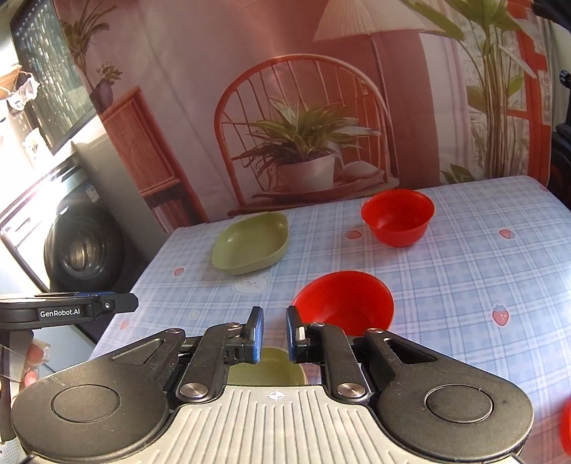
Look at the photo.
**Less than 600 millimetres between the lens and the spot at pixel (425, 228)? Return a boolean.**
True

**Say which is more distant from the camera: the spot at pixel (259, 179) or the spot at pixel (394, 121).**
The spot at pixel (259, 179)

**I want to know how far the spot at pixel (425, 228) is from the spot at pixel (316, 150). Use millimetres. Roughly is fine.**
Approximately 333 millimetres

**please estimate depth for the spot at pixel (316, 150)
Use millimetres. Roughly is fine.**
Approximately 575 millimetres

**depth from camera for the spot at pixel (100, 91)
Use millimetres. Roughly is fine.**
Approximately 532 millimetres

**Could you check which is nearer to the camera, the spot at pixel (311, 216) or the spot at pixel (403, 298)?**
The spot at pixel (403, 298)

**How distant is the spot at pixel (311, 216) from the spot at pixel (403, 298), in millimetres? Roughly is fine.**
Approximately 266 millimetres

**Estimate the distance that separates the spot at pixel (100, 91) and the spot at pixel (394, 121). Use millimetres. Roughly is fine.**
Approximately 768 millimetres

